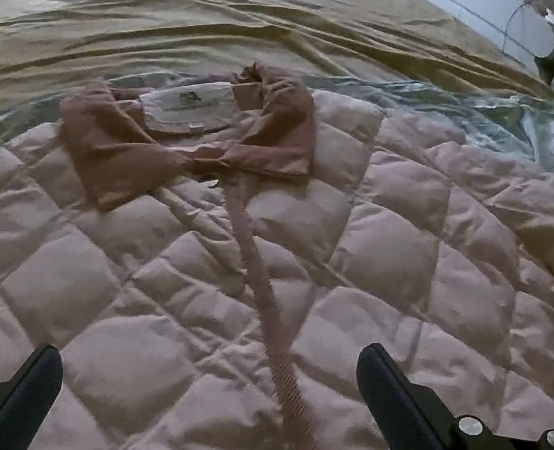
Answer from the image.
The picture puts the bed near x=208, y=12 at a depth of 21.9 inches.
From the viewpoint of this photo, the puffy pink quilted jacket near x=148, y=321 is 7.4 inches away.
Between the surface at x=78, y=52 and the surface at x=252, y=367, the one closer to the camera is the surface at x=252, y=367.
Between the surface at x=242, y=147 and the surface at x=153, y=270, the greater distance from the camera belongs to the surface at x=242, y=147.
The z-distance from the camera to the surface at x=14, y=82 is 15.4 inches.
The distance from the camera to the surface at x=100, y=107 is 10.9 inches.
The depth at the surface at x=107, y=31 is 19.8 inches.
